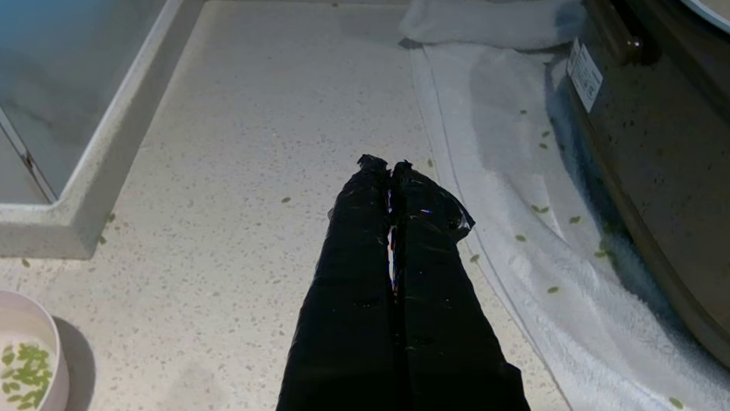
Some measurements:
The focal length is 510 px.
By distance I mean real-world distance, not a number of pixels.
<question>I'm wondering how far point <547, 201> is from point <672, 191>. No need to be exact.</question>
<answer>5 inches</answer>
<question>I'm wondering how far point <210, 282> is from point <523, 29>.
[A] 5 inches [B] 18 inches [C] 9 inches [D] 33 inches</question>
<answer>[B] 18 inches</answer>
<question>I'm wondering how far point <341, 373> is from point <665, 342>.
[A] 9 inches [B] 13 inches</question>
<answer>[B] 13 inches</answer>
<question>Less than 30 inches from the camera: is that where point <210, 282> is?
[A] Yes [B] No</question>
<answer>[A] Yes</answer>
<question>Estimate the camera's range to point <262, 337>.
[A] 26 inches [B] 4 inches [C] 13 inches [D] 7 inches</question>
<answer>[C] 13 inches</answer>
<question>Work out how far point <672, 191> is from the camera's viewpoint.
[A] 6 inches [B] 12 inches</question>
<answer>[B] 12 inches</answer>
<question>Point <547, 201> is how far from the camera?
[A] 8 inches [B] 17 inches</question>
<answer>[B] 17 inches</answer>
